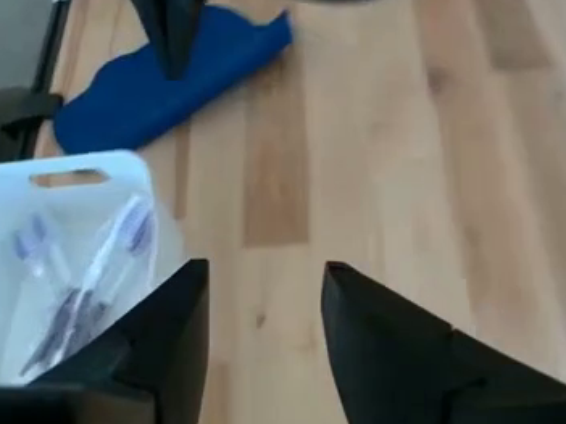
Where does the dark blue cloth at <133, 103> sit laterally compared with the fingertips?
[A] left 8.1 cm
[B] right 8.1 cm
[A]
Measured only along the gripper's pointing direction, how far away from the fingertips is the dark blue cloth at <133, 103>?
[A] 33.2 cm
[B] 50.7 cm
[A]
